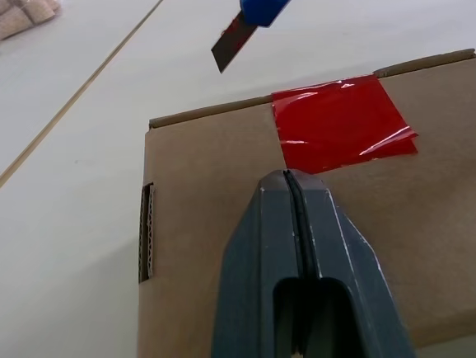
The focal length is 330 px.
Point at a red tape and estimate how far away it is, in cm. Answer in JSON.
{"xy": [343, 123], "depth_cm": 11.9}
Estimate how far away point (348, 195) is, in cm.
10.1
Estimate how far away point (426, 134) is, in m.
0.111
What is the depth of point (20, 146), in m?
0.229
